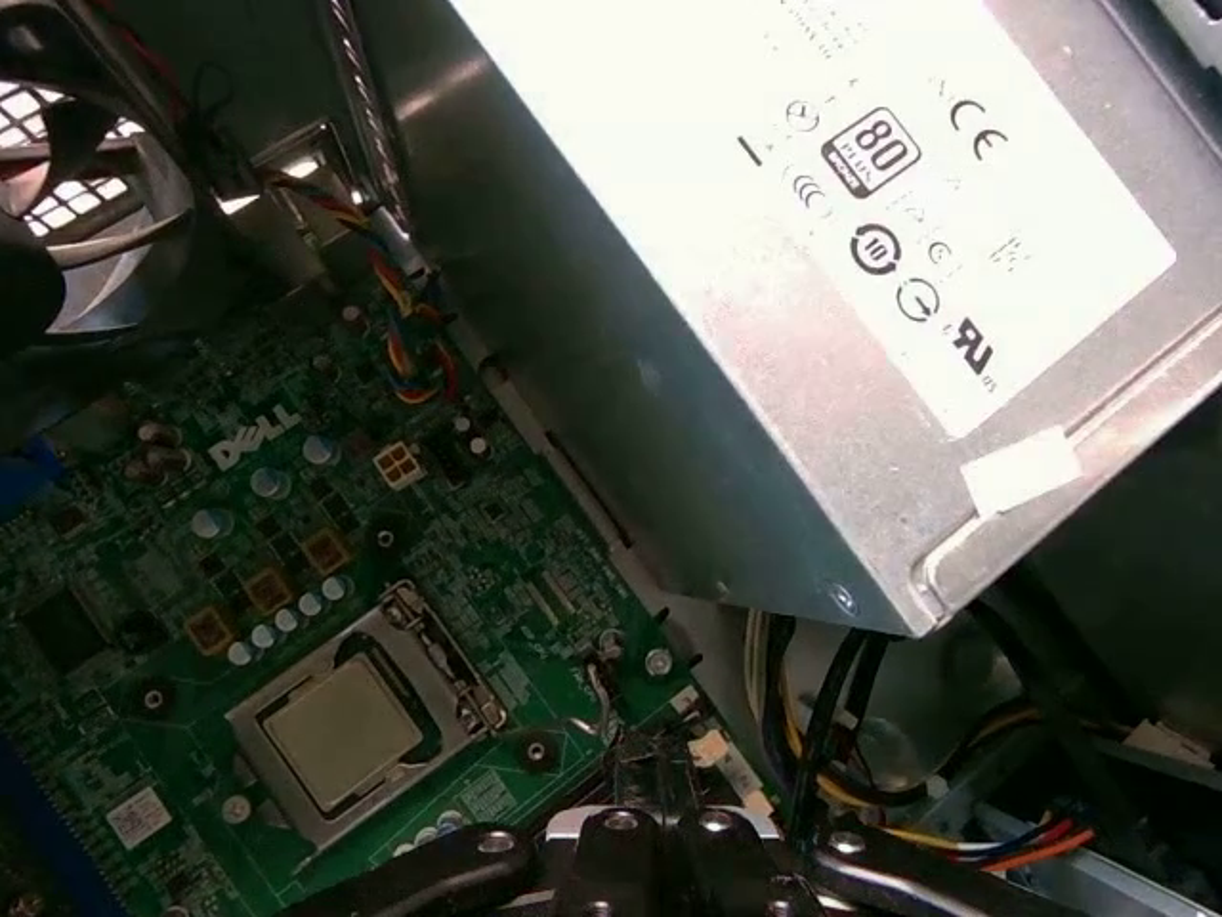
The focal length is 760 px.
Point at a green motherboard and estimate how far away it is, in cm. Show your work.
Position in the image: (218, 707)
Endpoints: (45, 791), (540, 461)
Size in pixels = √((540 - 45)² + (791 - 461)²) = 595 px
Real size ≈ 16.2 cm
Distance = focal length × real size / size in pixels = 760 × 16.2 / 595 = 20.7 cm
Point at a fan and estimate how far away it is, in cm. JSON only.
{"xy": [96, 310], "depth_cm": 16.0}
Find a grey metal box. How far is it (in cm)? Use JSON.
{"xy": [617, 157], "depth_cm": 9.3}
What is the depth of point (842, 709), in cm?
23.7
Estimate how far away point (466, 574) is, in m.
0.224
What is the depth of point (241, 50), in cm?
15.2
